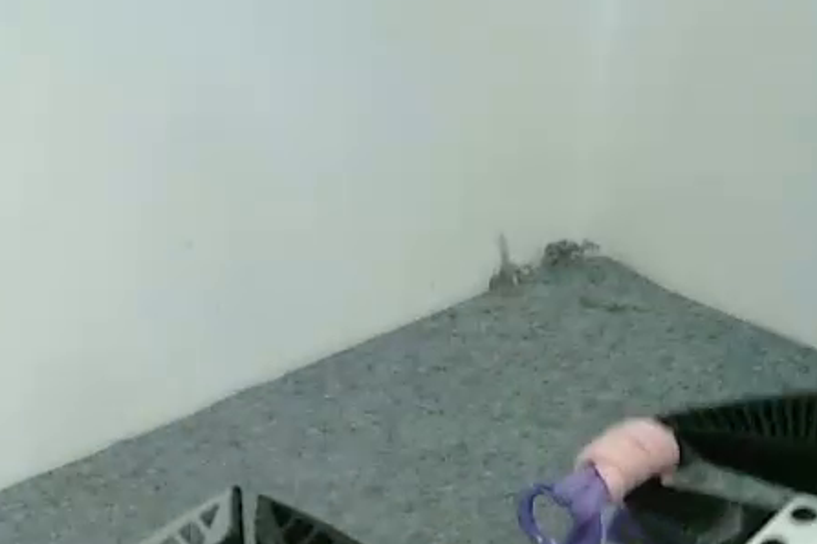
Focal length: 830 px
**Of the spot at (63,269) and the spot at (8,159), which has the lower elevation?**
the spot at (63,269)

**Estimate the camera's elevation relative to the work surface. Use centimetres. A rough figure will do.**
roughly 35cm

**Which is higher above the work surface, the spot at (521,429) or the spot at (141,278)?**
the spot at (141,278)

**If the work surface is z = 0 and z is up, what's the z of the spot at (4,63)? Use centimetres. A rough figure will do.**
roughly 26cm

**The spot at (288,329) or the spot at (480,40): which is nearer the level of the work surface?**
the spot at (288,329)

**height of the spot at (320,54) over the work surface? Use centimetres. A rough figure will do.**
roughly 23cm

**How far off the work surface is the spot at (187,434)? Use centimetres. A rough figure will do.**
roughly 0cm

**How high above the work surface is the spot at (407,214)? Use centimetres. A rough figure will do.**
roughly 10cm

